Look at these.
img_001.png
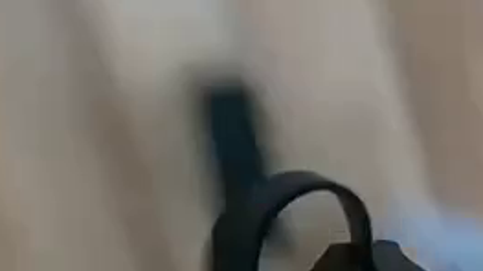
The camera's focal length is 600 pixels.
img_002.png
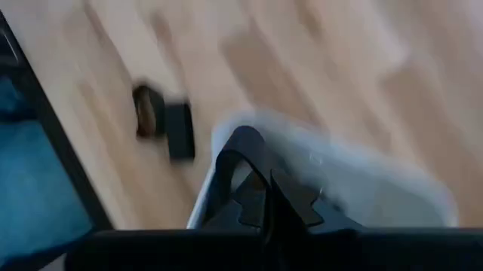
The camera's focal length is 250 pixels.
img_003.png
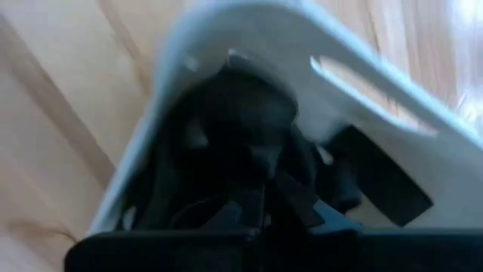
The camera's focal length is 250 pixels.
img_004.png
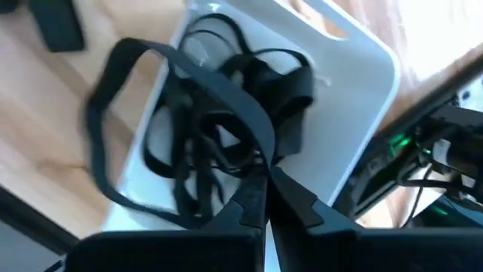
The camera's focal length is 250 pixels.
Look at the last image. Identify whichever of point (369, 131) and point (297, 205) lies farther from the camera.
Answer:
point (369, 131)
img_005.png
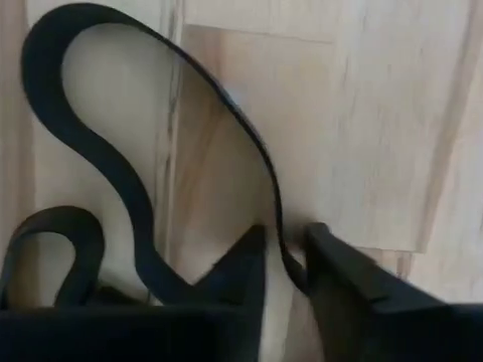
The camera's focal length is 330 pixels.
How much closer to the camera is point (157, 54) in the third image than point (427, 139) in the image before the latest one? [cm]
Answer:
14.7
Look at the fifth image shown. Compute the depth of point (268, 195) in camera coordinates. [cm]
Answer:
9.9
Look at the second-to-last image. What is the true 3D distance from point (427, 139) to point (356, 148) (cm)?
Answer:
16.1
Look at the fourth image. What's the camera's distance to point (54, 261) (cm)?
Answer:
21.1
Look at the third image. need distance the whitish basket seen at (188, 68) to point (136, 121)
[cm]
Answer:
4.1
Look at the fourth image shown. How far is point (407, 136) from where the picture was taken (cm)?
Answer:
27.7
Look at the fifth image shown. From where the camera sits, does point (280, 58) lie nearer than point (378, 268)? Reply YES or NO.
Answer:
NO
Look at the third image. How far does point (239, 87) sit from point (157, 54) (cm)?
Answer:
4.7
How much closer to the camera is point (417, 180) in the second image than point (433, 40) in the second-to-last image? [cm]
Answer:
6.4
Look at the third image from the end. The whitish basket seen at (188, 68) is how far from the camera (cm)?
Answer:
12.6
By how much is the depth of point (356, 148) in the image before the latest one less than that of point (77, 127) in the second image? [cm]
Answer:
8.5
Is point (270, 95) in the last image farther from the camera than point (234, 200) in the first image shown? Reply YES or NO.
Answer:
NO
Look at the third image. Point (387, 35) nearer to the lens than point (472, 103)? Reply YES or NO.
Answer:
YES
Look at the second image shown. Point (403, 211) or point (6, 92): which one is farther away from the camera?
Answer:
point (6, 92)
